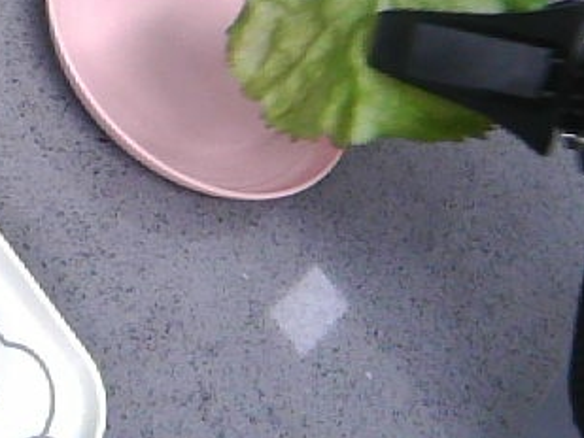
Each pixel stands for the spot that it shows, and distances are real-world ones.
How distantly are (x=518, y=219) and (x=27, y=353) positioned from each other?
0.378 m

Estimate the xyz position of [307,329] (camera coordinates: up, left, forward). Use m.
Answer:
(-0.058, -0.008, 0.506)

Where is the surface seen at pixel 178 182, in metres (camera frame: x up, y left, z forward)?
(0.018, 0.056, 0.462)

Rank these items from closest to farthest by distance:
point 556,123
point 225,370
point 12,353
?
point 556,123 → point 12,353 → point 225,370

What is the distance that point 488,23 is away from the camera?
341 millimetres

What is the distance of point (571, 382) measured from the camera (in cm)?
12.9

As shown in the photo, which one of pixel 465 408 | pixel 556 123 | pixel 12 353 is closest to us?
pixel 556 123

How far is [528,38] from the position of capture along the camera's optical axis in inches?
13.30

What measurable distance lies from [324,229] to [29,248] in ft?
0.595

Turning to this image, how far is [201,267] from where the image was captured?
47.9 cm

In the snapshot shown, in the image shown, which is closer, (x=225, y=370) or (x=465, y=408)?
(x=225, y=370)

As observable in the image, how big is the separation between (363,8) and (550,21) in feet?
0.236

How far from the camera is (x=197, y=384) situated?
0.451 metres

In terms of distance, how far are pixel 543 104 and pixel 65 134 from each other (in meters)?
0.236

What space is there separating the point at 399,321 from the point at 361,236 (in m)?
0.053

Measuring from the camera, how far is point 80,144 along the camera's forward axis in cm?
46.3

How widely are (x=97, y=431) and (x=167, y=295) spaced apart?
0.084 m

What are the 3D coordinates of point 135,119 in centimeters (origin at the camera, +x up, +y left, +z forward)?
(5.1, 8.1, 47.9)

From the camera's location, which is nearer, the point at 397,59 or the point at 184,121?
the point at 397,59

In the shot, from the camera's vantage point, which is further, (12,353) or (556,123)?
(12,353)

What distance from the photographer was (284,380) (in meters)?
0.483

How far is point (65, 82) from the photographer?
1.547ft

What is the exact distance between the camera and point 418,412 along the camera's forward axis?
53.1cm
